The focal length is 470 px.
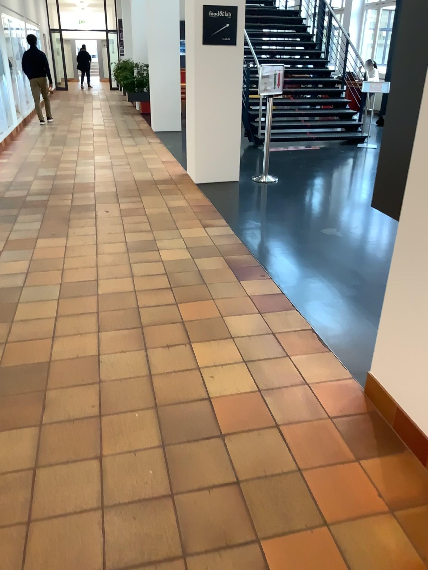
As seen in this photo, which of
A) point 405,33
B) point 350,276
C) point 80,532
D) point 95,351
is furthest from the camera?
point 350,276

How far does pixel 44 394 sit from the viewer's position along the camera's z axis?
2.26 m

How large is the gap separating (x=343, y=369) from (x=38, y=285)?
2.14 m

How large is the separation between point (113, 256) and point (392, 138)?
2.47 m

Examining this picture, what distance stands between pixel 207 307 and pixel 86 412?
44.7 inches

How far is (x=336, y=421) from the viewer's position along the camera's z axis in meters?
2.10

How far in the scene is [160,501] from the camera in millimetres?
1718

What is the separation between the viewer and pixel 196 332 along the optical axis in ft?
9.13

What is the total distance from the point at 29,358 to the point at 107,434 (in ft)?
2.54

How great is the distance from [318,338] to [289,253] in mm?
1266

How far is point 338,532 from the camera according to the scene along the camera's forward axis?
1608 mm

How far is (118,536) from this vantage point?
5.20 feet

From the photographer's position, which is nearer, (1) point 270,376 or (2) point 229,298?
(1) point 270,376

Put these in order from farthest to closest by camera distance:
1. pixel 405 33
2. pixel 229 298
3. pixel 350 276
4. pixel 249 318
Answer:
pixel 350 276 > pixel 229 298 > pixel 249 318 > pixel 405 33

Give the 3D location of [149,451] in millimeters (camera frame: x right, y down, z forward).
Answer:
(-260, 707, 1930)

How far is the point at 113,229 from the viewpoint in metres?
4.39

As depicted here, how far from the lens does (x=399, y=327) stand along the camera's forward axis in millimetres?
1988

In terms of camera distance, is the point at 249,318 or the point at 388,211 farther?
the point at 249,318

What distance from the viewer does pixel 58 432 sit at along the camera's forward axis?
204cm

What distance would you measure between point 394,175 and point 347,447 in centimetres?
114

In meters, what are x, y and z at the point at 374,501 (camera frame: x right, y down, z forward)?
(0.59, 0.81, 1.72)

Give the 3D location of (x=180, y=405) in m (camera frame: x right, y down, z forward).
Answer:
(-0.15, 0.59, 2.19)

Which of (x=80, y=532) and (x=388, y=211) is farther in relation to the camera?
(x=388, y=211)
